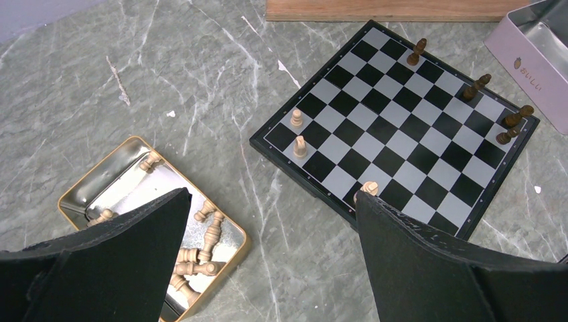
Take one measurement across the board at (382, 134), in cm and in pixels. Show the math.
Real span ≈ 27.9 cm
Edges: (303, 86), (490, 200)
Span in pixels = √((490 - 303)² + (200 - 86)²) = 219 px
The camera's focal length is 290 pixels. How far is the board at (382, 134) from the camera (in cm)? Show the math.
Distance = focal length · real span / span in pixels = 290 · 27.9 / 219 = 36.9 cm
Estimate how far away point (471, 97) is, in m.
0.397
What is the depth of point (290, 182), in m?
0.375
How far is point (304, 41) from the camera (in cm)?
46.0
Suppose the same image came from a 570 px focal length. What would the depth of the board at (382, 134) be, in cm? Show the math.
Distance = focal length · real span / span in pixels = 570 · 27.9 / 219 = 72.6 cm
